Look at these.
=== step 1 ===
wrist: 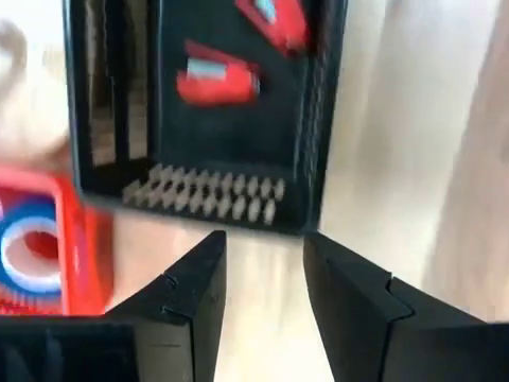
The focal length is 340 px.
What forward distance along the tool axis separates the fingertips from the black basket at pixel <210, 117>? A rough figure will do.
9 cm or so.
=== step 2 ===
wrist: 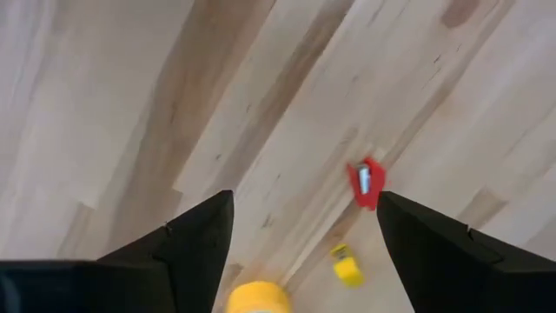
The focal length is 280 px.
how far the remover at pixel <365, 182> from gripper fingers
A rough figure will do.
It measures 12 cm.
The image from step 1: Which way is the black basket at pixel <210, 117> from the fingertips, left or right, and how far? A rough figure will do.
About 2 cm left.
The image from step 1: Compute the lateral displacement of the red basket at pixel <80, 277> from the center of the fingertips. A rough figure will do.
Looks like 9 cm left.
